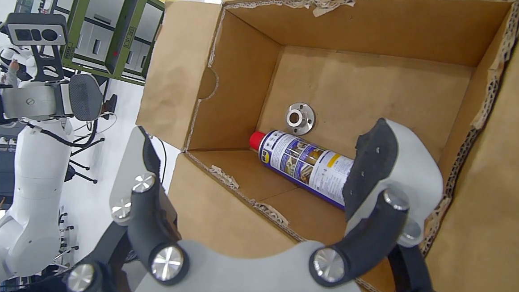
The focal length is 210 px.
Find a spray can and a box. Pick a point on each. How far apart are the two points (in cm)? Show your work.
Spray can: pixel (320, 170), depth ~ 28.2 cm
Box: pixel (364, 6), depth ~ 19.1 cm
Offset in the image plane ~ 17.3 cm
Depth offset = 28.2 - 19.1 = 9.1 cm
Distance = sqrt(offset in the image plane**2 + depth offset**2) = sqrt(17.3**2 + 9.1**2) = 19.5 cm
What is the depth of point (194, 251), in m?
0.061
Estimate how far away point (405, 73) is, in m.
0.277
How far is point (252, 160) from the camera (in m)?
0.368
